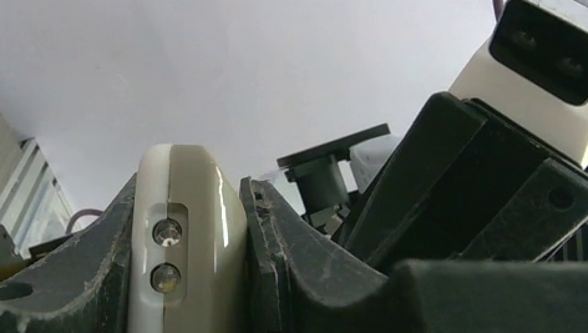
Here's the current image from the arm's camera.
How far is the spot at (x=10, y=100) from me, looking through this camera?
a: 17.7 inches b: 27.3 inches
Answer:
b
Estimate depth: the spot at (x=466, y=45).
a: 32.4 inches b: 20.6 inches
Answer:
a
The spot at (x=199, y=272) and the spot at (x=14, y=317): which one is nearer to the camera?
a: the spot at (x=14, y=317) b: the spot at (x=199, y=272)
Answer:
a
